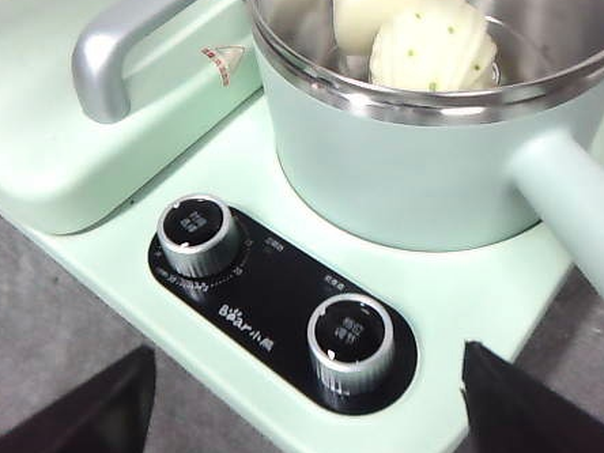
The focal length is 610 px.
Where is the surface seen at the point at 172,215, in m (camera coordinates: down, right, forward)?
(-0.005, -0.057, 0.270)

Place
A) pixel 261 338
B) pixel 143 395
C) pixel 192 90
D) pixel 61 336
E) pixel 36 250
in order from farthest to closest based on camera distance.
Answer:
1. pixel 36 250
2. pixel 61 336
3. pixel 192 90
4. pixel 261 338
5. pixel 143 395

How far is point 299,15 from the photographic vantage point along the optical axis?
0.912ft

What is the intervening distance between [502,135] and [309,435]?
0.129 metres

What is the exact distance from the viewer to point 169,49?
12.19 inches

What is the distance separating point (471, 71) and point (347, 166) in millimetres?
64

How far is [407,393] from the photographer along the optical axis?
0.235 m

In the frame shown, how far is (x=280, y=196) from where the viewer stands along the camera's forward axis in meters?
0.297

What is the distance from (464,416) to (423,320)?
0.041 m

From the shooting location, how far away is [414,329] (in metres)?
0.251

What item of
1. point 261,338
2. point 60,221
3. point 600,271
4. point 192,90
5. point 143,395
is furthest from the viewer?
point 192,90

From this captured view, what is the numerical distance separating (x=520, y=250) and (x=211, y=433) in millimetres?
163

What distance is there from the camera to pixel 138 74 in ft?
0.980

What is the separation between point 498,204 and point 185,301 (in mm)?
137

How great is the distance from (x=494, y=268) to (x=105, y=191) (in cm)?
18.0

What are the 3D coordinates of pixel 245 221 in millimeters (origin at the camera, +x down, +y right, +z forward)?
(-3, -27, 288)

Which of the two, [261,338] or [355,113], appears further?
[261,338]

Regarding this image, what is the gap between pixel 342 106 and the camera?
0.217 meters

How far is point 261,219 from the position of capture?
0.290 metres

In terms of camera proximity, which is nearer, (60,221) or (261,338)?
(261,338)

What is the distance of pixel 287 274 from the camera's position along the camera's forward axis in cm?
26.9

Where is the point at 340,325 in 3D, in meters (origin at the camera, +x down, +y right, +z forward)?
(0.038, 0.015, 0.233)
